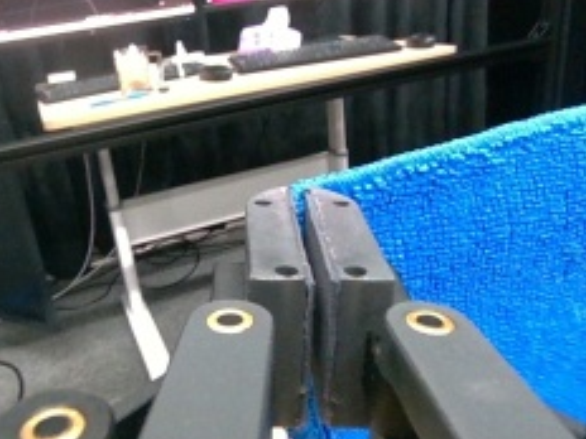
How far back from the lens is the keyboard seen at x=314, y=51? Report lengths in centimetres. 138.5 cm.
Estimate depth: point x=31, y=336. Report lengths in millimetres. 1655 mm.
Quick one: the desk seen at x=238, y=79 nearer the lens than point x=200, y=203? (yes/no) Yes.
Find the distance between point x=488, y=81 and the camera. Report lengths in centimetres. 138.6 cm.
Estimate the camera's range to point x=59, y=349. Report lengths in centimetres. 159.3 cm.
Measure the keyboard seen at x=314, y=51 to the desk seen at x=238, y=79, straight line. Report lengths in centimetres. 24.0 cm.
